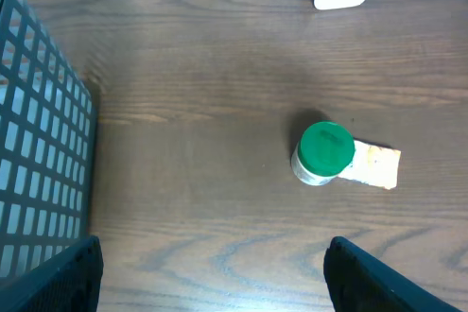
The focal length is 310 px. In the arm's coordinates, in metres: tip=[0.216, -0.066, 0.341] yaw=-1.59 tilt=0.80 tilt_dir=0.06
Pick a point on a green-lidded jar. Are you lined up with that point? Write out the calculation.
Green-lidded jar: at (323, 155)
Spot straight below the gripper: (230, 255)
Offset right in the image ≈ 0.115 m
Offset up in the image ≈ 0.113 m
Image right, in the arm's axes = (cos(yaw), sin(yaw)) = (cos(-1.59), sin(-1.59)) = (-0.019, -1.000)
Image up, in the arm's axes = (-sin(yaw), cos(yaw)) = (1.000, -0.019)
Move = offset right × image right + offset up × image up = 0.115 × (-0.019, -1.000) + 0.113 × (1.000, -0.019) = (0.111, -0.117) m
Goal = tip + move = (0.216, -0.066) + (0.111, -0.117) = (0.327, -0.183) m
Length of the move = √(0.111² + (-0.117)²) = 0.161 m
Lined up (within 0.02 m)? 0.161 ≥ 0.02, so no
